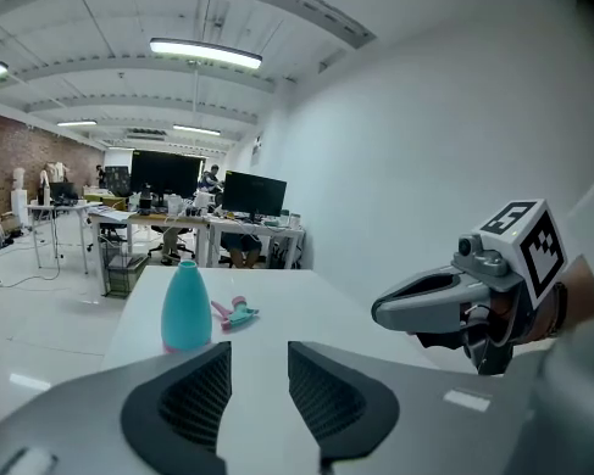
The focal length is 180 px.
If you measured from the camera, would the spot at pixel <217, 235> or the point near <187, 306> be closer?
the point near <187, 306>
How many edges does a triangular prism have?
Nine edges.
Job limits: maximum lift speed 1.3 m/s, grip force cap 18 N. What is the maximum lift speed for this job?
1.3 m/s
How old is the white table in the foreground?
Can't tell from the photo.
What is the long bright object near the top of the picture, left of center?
It is a ceiling light.
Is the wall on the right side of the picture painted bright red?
No, the wall on the right is white.
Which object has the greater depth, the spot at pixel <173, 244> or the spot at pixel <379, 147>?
the spot at pixel <173, 244>
